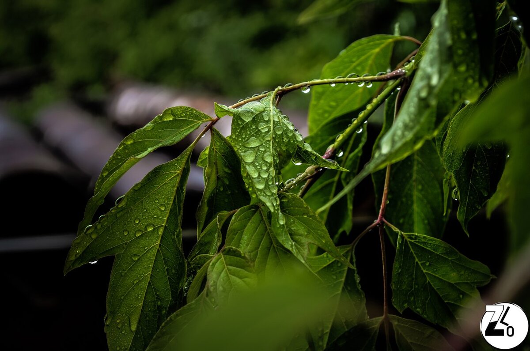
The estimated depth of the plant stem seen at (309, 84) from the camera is 27.3 cm.
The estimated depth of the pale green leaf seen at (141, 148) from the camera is 25.5 cm.
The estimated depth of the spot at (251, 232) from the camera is 24.3 cm.
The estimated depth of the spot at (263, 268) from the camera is 23.9 cm.
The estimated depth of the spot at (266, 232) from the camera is 24.4 cm.
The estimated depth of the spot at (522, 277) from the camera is 15.1 cm.
